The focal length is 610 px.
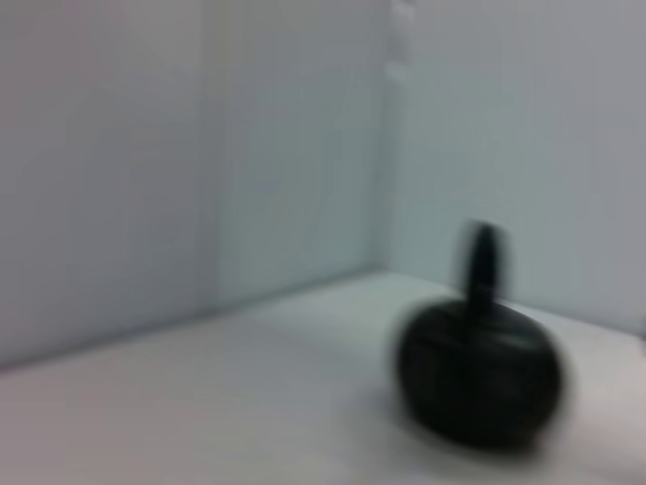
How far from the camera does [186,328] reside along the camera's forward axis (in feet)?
1.94

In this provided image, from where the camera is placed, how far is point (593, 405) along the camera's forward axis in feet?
1.77

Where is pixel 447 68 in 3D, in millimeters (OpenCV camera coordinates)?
(184, -247, 865)

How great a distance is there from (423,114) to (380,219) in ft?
0.55

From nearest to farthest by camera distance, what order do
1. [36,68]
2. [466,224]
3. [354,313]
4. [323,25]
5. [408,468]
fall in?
[408,468] < [36,68] < [354,313] < [323,25] < [466,224]

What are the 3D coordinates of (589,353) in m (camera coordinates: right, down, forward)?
(0.298, 0.118, 0.675)

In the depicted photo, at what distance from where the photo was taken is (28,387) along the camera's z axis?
0.44 m

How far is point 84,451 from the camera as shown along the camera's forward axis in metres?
0.37

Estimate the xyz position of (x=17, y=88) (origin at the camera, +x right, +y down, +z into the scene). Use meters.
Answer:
(-0.218, -0.114, 0.454)

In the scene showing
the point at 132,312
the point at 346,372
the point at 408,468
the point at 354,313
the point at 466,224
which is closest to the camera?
the point at 408,468

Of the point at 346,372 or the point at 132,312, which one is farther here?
the point at 132,312

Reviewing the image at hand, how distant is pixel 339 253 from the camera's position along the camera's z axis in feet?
3.05

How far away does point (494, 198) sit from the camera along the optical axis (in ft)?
2.84

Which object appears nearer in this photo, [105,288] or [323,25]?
[105,288]

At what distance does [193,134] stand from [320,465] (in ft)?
1.19

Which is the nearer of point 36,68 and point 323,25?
point 36,68

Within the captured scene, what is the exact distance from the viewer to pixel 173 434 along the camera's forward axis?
40.4 cm

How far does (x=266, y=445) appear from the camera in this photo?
40.6 centimetres

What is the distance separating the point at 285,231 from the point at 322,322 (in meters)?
0.19

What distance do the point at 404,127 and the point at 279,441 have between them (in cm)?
59.8

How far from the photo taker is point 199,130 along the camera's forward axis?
2.061ft

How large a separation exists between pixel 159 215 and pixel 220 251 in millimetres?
112

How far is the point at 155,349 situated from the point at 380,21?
601 mm
